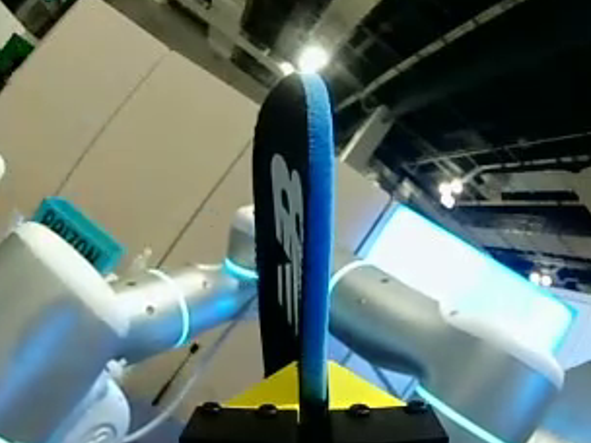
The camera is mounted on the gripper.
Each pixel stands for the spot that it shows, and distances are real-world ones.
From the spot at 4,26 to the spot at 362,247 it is 27.1 ft.
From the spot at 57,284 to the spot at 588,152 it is 26.3 ft.
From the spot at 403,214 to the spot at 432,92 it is 21.1 ft.
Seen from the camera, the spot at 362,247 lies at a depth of 7.0 ft.
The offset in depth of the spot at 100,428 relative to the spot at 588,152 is -18.8 ft.
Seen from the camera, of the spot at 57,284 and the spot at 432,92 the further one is the spot at 432,92.
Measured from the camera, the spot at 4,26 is 19.5 ft away.
